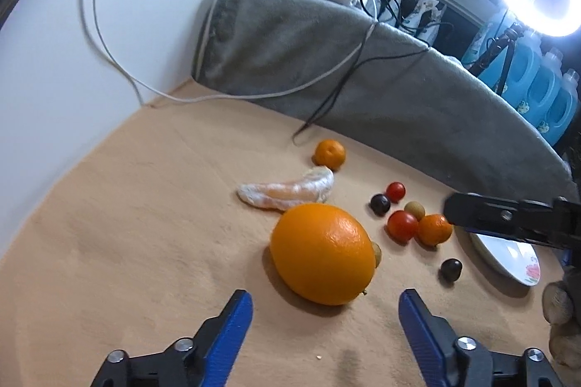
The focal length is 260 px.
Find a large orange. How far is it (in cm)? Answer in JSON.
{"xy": [321, 248], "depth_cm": 14.5}
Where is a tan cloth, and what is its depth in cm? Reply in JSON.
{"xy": [137, 248], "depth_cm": 13.9}
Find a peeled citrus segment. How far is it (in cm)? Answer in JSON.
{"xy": [314, 187], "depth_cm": 22.7}
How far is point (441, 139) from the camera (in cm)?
35.9
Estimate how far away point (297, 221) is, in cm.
15.4
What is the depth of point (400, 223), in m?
0.244
